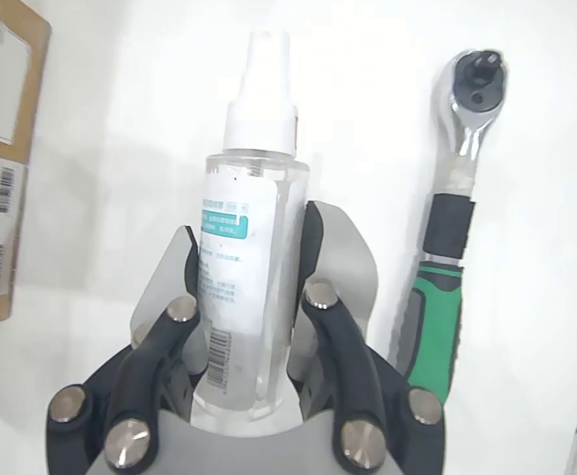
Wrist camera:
Of the ratchet wrench located at 456,184 and the spot at pixel 14,212, which is a longer way from the camera?

The spot at pixel 14,212

Give the depth of the spot at pixel 22,416 relative to the camera.

Approx. 0.230 m

distance from camera to the spot at pixel 8,69?

Approx. 0.190 m

How far is the spot at pixel 496,182 from me, looking through this camera?

Approx. 0.193 m

Quick one: the spot at pixel 322,391 or the spot at pixel 67,344, which is farther out from the camera?

The spot at pixel 67,344

Depth of the spot at pixel 487,202 from the viewer?

Approx. 0.194 m

I'm wondering how far the ratchet wrench located at 456,184 is from the spot at pixel 322,391.

Approx. 0.148 m

